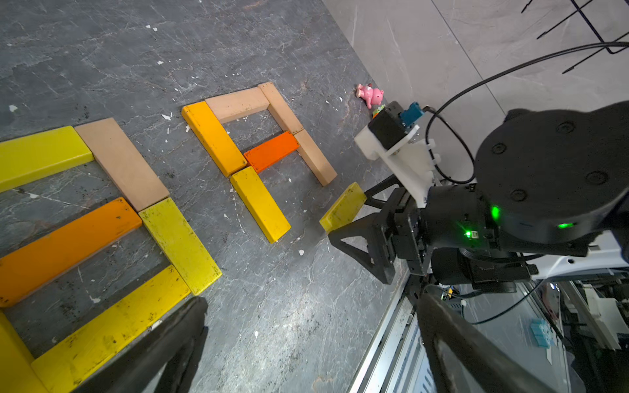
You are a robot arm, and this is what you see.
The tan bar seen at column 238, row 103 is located 28 cm from the end effector's fingertips.
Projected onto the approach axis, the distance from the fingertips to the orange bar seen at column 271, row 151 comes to 23 cm.
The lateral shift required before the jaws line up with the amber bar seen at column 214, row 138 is 12 cm to the left.
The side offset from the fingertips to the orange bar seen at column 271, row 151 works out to 6 cm to the left.
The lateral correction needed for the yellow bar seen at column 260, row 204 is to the left.
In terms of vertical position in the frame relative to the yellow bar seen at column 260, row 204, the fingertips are further down.
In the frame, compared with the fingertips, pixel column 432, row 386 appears lower.
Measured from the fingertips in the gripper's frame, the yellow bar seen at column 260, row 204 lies 6 cm to the left, 5 cm down and 17 cm forward.
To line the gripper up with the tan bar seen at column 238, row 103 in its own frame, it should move 10 cm to the left and 5 cm up.
